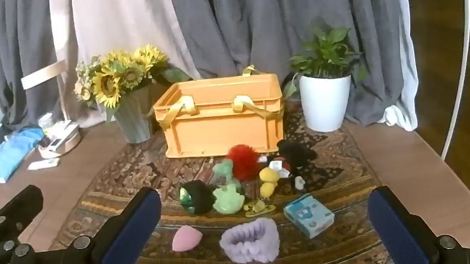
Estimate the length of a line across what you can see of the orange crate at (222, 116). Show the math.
True size ≈ 28.5 cm
Opposite edges: (158, 121), (283, 111)
Size in the image = √((283 − 158)² + (121 − 111)²) = 125 px
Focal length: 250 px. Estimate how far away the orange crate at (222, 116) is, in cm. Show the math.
Depth = focal length × true size / size in the image = 250 × 28.5 / 125 = 57.0 cm
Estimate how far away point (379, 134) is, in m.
0.64
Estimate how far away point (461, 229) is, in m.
0.31
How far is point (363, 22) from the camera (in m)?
0.58
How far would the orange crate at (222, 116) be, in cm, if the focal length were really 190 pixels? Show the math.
Depth = focal length × true size / size in the image = 190 × 28.5 / 125 = 43.3 cm
